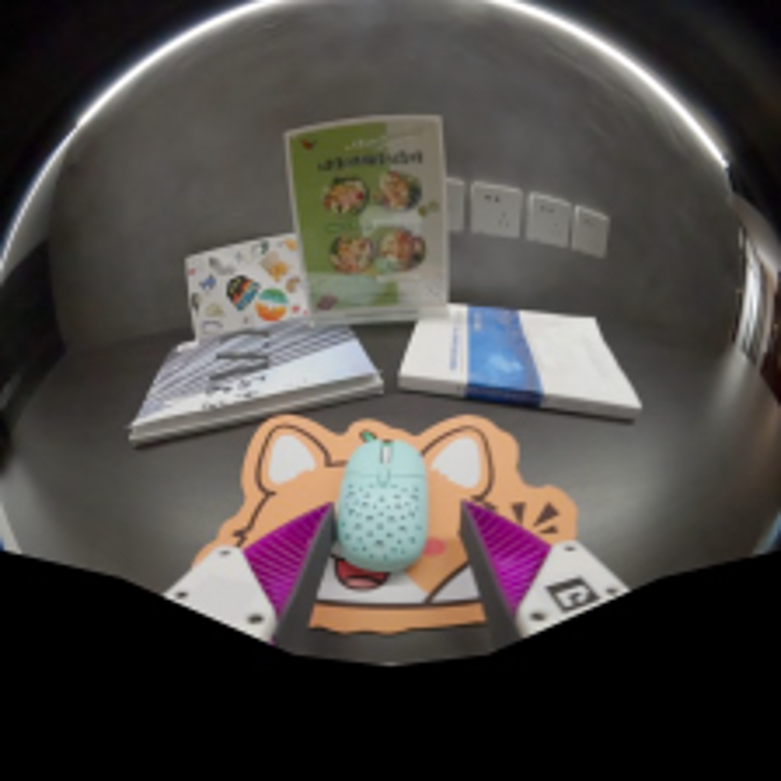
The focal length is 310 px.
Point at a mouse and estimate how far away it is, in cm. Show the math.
Position in the image: (385, 493)
Endpoints: (336, 503), (427, 503)
Size in the image = 427 - 336 = 91 px
Real size ≈ 5.4 cm
Depth = focal length · real size / size in the image = 310 · 5.4 / 91 = 18.4 cm
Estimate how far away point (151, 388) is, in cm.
31.1
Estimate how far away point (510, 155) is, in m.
0.355
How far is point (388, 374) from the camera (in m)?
0.357
